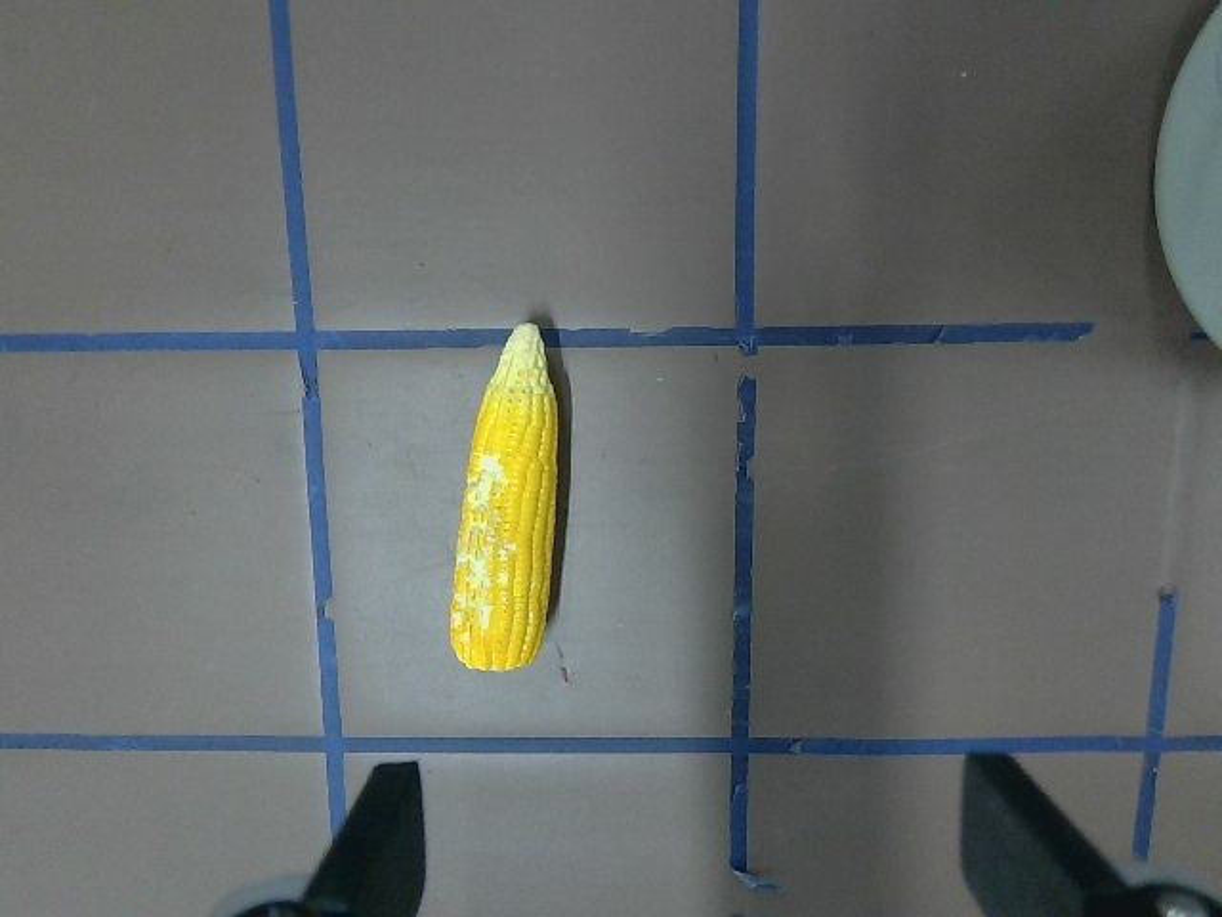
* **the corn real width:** 0.05 meters.
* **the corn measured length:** 0.19 meters.
